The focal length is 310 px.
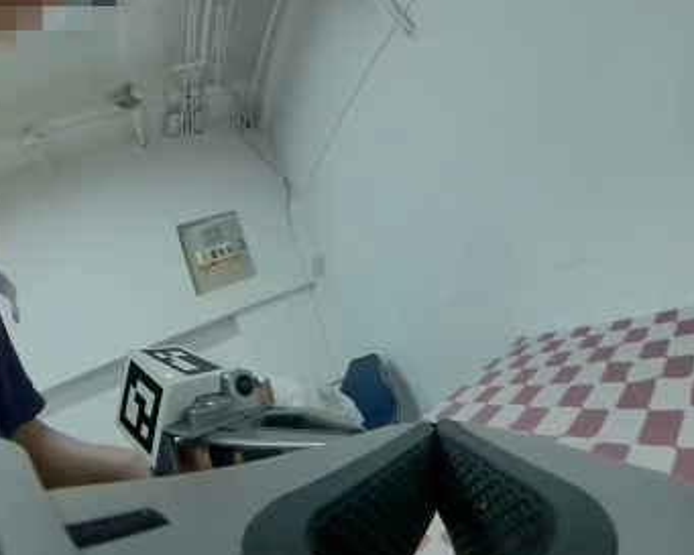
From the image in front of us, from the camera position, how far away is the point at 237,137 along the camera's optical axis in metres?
2.223

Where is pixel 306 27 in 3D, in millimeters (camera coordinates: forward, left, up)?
(1435, 300, 1330)

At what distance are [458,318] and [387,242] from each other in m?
0.494

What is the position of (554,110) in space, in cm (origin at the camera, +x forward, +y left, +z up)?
(64.0, -53.6, 46.6)

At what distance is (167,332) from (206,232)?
2.198 ft

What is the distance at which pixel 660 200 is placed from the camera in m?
0.478

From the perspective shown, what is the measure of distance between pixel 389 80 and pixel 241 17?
118.3 centimetres

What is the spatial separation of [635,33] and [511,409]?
0.970 metres

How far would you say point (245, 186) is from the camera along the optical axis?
2193mm

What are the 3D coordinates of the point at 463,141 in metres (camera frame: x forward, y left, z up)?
(0.926, -0.369, 0.465)

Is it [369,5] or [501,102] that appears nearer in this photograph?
[501,102]

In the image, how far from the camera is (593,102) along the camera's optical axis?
54.5 centimetres

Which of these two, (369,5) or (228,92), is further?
(228,92)

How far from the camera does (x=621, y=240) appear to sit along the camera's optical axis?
1.948ft

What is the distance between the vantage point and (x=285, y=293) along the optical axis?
2.181 m

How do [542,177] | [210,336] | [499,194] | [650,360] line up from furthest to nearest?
1. [210,336]
2. [499,194]
3. [542,177]
4. [650,360]

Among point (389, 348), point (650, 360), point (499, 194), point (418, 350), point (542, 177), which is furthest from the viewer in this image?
point (389, 348)

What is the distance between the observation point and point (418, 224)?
1243 millimetres

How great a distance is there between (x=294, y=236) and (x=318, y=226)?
0.338 metres

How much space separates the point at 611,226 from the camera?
0.608 m

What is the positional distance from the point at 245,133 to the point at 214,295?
46.91 inches

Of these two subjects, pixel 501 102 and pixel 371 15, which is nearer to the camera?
pixel 501 102

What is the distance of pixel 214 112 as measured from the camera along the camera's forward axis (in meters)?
2.089
